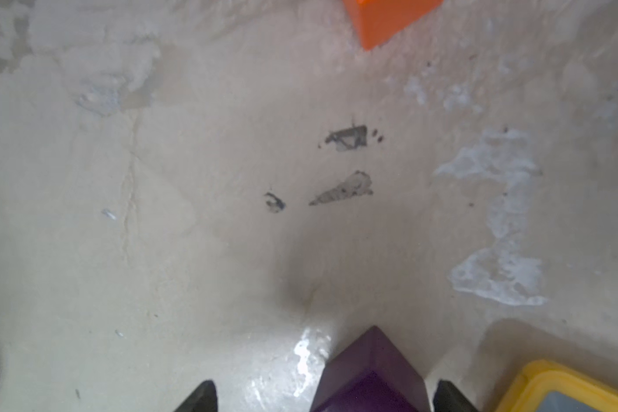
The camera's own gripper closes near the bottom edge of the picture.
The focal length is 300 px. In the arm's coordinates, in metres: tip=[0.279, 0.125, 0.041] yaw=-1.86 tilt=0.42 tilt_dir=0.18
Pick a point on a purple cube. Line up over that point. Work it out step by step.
Purple cube: at (371, 402)
Where the gripper would land: (328, 404)
Offset right in the image ≈ 0.014 m
Offset up in the image ≈ 0.002 m
Image right, in the arm's axes = (cos(yaw), sin(yaw)) = (cos(-1.86), sin(-1.86)) = (-0.285, -0.958)
Image up, in the arm's axes = (-sin(yaw), cos(yaw)) = (0.958, -0.285)
Move = offset right × image right + offset up × image up = 0.014 × (-0.285, -0.958) + 0.002 × (0.958, -0.285) = (-0.002, -0.014) m
New position = tip + move = (0.279, 0.125) + (-0.002, -0.014) = (0.277, 0.111) m
Length of the move = √((-0.002)² + (-0.014)²) = 0.014 m
Lined up to begin with (within 0.02 m)? 0.014 < 0.02, so yes
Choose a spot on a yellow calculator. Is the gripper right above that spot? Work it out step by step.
Yellow calculator: at (515, 385)
Where the gripper would land: (328, 404)
Offset right in the image ≈ 0.062 m
Offset up in the image ≈ 0.003 m
Image right, in the arm's axes = (cos(yaw), sin(yaw)) = (cos(-1.86), sin(-1.86)) = (-0.285, -0.958)
Image up, in the arm's axes = (-sin(yaw), cos(yaw)) = (0.958, -0.285)
Move = offset right × image right + offset up × image up = 0.062 × (-0.285, -0.958) + 0.003 × (0.958, -0.285) = (-0.015, -0.060) m
New position = tip + move = (0.279, 0.125) + (-0.015, -0.060) = (0.264, 0.065) m
Length of the move = √((-0.015)² + (-0.060)²) = 0.062 m
Lined up (within 0.02 m)? 0.062 ≥ 0.02, so no
